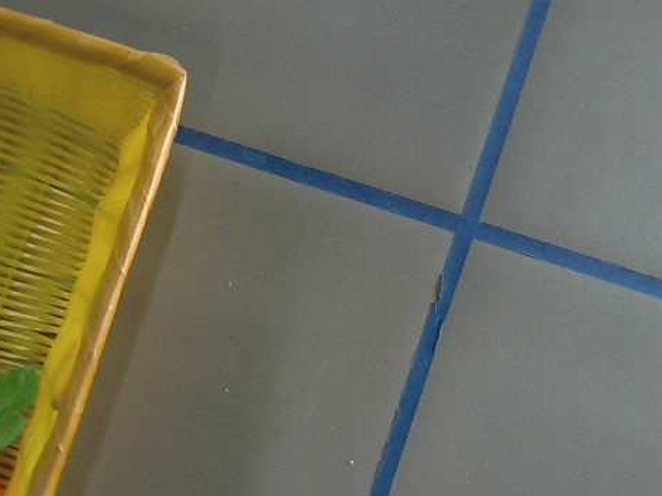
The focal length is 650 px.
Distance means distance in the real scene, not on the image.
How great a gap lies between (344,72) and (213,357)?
17.0 centimetres

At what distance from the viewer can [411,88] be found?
0.354m

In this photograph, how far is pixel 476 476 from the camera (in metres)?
0.354

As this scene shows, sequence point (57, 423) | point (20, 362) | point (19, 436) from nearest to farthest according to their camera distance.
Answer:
point (57, 423) → point (19, 436) → point (20, 362)

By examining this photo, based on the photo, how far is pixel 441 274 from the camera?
354mm

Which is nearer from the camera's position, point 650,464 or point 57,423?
point 57,423

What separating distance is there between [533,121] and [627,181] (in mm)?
60

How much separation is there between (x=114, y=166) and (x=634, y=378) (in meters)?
0.301

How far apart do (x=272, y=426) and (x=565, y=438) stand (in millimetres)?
159

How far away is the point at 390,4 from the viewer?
1.165 feet

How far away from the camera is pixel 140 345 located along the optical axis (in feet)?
1.152

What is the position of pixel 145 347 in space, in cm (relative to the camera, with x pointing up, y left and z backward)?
(-5.4, 10.0, -35.1)

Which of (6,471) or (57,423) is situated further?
(6,471)

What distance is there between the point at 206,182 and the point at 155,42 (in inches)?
3.21

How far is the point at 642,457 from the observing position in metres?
0.355

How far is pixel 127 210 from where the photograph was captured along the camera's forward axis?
29.0 centimetres

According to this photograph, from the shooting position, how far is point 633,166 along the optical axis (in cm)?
35.5

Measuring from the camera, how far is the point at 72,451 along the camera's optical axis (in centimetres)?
35.0

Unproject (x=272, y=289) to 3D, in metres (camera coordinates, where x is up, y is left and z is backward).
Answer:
(-0.023, 0.032, -0.352)

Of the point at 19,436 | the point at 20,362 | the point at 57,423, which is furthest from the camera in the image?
the point at 20,362

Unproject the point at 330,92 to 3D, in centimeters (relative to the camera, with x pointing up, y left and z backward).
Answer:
(8.5, 0.0, -35.4)

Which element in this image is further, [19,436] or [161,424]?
[161,424]

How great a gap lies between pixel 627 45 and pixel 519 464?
23.5cm
